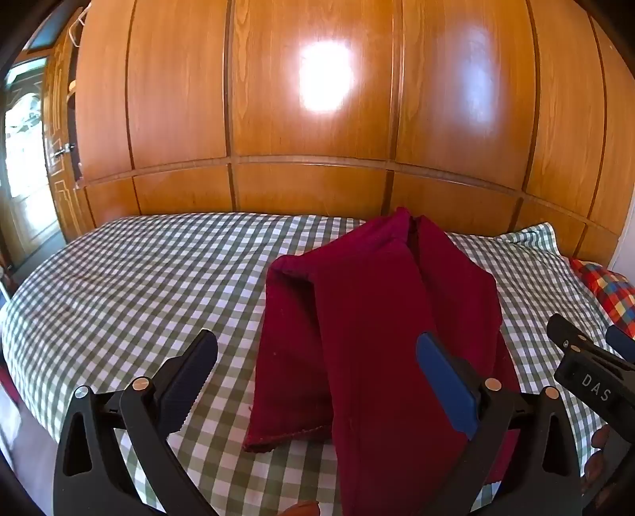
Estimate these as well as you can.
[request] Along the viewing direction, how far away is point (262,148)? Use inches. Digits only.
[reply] 19.5
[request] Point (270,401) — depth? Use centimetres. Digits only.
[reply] 19.4
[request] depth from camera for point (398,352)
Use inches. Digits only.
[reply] 8.3
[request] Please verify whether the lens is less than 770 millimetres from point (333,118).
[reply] yes
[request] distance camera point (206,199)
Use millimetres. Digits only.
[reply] 591
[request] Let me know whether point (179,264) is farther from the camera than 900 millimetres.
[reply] no
